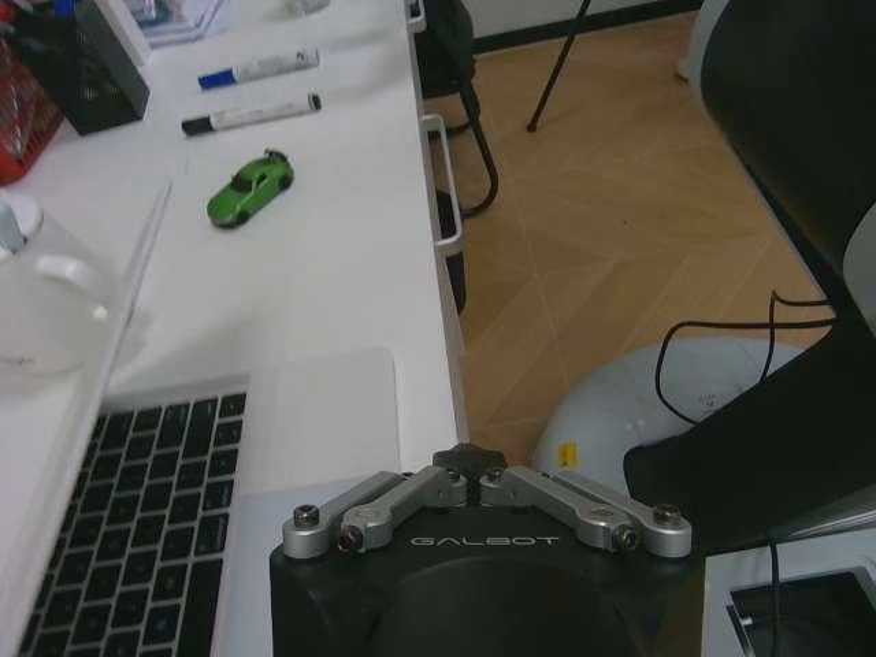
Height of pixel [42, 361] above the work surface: 0.9 inches
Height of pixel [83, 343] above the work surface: 0.8 inches
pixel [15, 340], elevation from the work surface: 1.8 inches
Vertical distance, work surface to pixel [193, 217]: 0.0 inches
